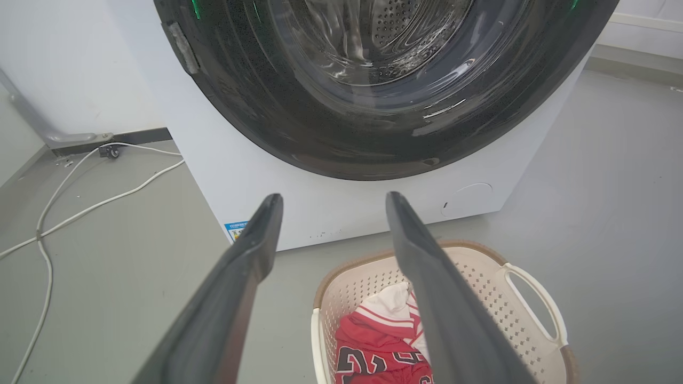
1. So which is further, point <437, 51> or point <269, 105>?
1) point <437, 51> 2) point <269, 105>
1)
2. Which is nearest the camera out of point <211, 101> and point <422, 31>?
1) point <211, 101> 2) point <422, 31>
1)
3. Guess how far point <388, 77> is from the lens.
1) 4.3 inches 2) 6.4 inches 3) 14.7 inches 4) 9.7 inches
3)
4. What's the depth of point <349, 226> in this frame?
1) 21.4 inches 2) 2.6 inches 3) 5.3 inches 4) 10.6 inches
1)
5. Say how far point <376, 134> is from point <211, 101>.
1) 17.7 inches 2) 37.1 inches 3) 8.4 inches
3)
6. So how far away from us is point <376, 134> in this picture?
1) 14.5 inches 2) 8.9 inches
1)
